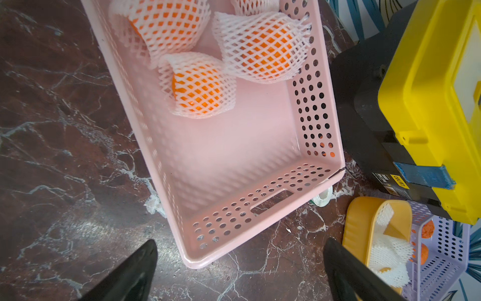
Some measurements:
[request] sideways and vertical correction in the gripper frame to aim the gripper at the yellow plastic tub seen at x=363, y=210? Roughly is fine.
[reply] right: 27 cm; down: 18 cm
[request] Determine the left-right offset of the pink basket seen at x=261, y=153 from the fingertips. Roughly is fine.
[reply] right: 4 cm
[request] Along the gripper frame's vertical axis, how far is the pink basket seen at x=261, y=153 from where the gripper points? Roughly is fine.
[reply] down: 5 cm
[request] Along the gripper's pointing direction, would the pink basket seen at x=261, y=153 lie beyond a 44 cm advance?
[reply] no
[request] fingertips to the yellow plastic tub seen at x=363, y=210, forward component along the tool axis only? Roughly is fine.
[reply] about 21 cm
